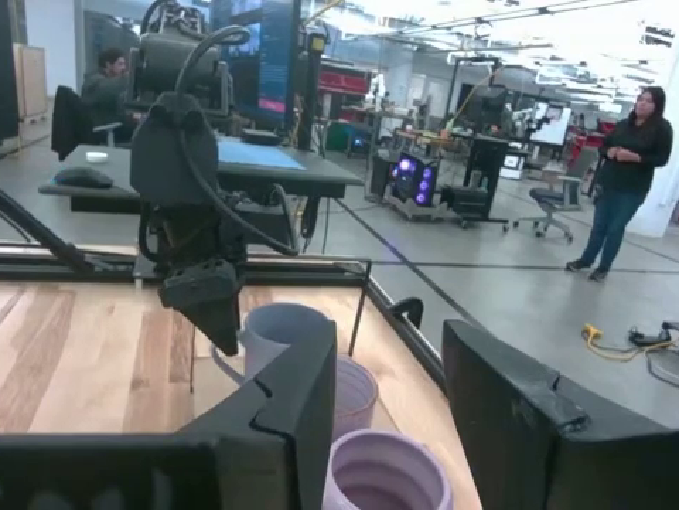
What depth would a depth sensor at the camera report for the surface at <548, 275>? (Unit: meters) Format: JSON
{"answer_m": 3.72}
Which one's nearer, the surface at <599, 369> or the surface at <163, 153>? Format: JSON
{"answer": "surface at <163, 153>"}
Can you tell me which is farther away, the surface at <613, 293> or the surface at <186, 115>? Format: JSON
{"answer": "surface at <613, 293>"}
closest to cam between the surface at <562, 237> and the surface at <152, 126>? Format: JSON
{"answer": "surface at <152, 126>"}
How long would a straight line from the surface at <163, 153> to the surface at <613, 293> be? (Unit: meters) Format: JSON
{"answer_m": 3.93}
